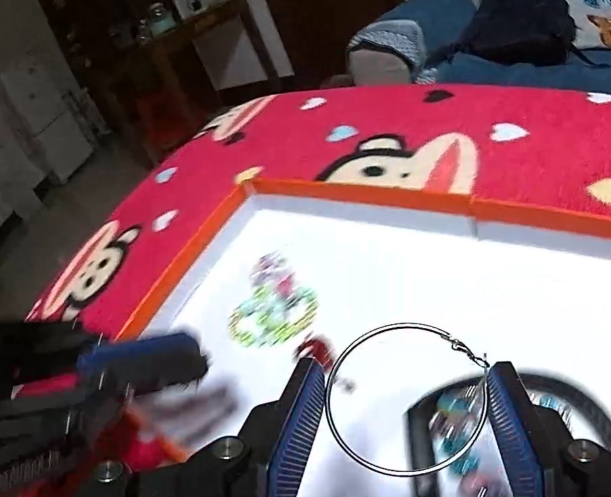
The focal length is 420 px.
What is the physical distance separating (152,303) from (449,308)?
0.571 ft

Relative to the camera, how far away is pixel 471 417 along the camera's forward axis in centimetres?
13.3

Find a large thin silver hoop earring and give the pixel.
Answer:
(404, 397)

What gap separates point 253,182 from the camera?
0.955 feet

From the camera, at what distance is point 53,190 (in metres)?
3.55

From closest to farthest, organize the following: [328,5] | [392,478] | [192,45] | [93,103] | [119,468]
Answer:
[119,468], [392,478], [328,5], [192,45], [93,103]

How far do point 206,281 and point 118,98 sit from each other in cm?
237.3

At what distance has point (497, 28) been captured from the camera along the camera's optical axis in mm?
1021

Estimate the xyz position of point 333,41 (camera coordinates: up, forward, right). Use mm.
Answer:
(1160, 2144, 108)

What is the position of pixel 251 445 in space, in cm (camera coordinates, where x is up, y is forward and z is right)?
(-4.1, 8.1, -1.3)

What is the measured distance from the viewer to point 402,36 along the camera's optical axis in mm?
1012

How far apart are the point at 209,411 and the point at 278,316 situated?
63 millimetres

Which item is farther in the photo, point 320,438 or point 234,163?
point 234,163

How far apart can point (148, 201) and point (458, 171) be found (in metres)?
0.32

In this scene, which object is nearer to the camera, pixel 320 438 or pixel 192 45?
pixel 320 438

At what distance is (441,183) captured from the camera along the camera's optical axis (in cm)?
25.5

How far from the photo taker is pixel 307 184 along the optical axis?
0.26m

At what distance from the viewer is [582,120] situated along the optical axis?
24.8cm
